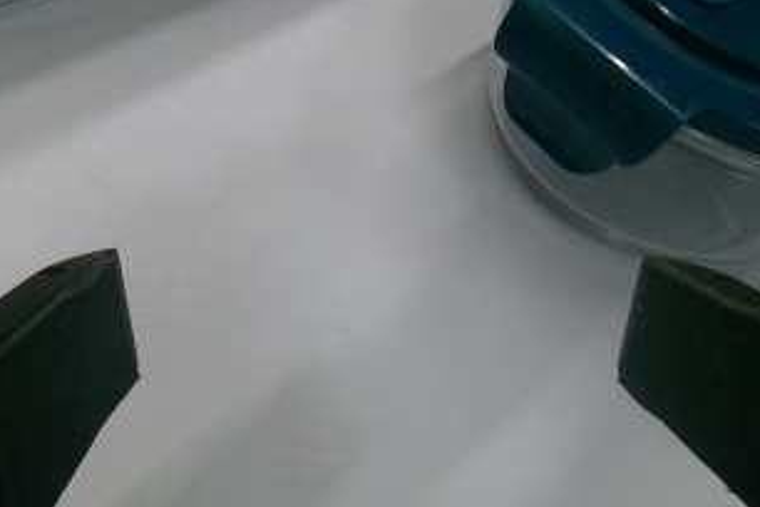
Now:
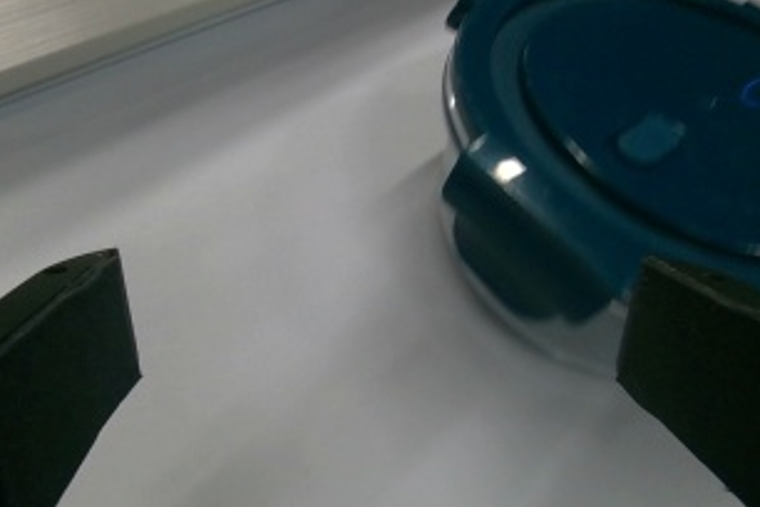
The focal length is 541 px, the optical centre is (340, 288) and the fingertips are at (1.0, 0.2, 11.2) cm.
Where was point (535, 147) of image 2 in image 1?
out of view
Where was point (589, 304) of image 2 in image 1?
[651, 139]
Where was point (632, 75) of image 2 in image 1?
out of view
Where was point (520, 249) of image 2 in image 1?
[577, 93]
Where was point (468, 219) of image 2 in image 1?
[521, 71]
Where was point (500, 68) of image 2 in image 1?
out of view
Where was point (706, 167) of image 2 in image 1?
out of view
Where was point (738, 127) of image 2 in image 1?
out of view
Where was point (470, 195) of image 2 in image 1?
[524, 32]
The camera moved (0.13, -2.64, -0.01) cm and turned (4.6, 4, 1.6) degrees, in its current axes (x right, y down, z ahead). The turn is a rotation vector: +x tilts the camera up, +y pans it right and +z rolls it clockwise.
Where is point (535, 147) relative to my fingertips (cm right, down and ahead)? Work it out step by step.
Same point in image 1: out of view, so can't triangulate
Depth by eye ~ 13.5 cm
Right of the camera = (x - centre x) * depth / focal length = (535 - 340) * 13.5 / 541 = 4.9 cm
Down from the camera = (y - centre y) * depth / focal length = (147 - 288) * 13.5 / 541 = -3.5 cm
Offset = (right, down, depth) - fingertips = (4.9, -3.5, 13.5) - (1.0, 0.2, 11.2) = (3.9, -3.7, 2.3) cm
Would the fingertips close on that exact spot? no
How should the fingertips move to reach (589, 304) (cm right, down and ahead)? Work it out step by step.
Same point in image 1: (651, 139)
Lens distortion: small
Corrected for the turn = (651, 139) rotated by (-4.6, -4, -1.6) degrees = (594, 182)
Shift in y = 182 - 304 = -122 px
Pixels from centre = 182 - 288 = -106 px
Depth = (focal length * move down - pixels from centre * move ahead) / shift = (541 * (-2.64) - (-106) * (-0.01)) / (-122) = (-1428.24 - 1.06) / (-122) = -1429.3 / (-122) = 11.7 cm
Right of the camera = (x - centre x) * depth / focal length = (589 - 340) * 11.7 / 541 = 5.4 cm
Down from the camera = (y - centre y) * depth / focal length = (304 - 288) * 11.7 / 541 = 0.3 cm
Offset = (right, down, depth) - fingertips = (5.4, 0.3, 11.7) - (1.0, 0.2, 11.2) = (4.4, 0.1, 0.5) cm
Would the fingertips close on that exact spot? maybe
